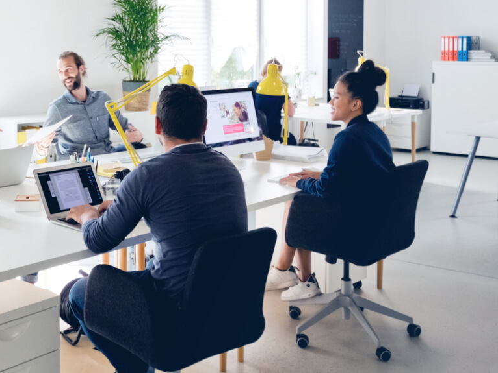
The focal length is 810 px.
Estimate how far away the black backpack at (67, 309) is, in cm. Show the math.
Endpoints: (72, 279), (72, 345)
True size ≈ 22.9 cm
Size in pixels = 345 - 279 = 66 px
Distance from the camera = focal length * true size / size in pixels = 810 * 22.9 / 66 = 281.0 cm
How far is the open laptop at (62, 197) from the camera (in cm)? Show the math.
Endpoints: (62, 165), (80, 229)
True size ≈ 23.9 cm
Size in pixels = sqrt((80 - 62)^2 + (229 - 165)^2) = 66 px
Distance from the camera = focal length * true size / size in pixels = 810 * 23.9 / 66 = 293.3 cm
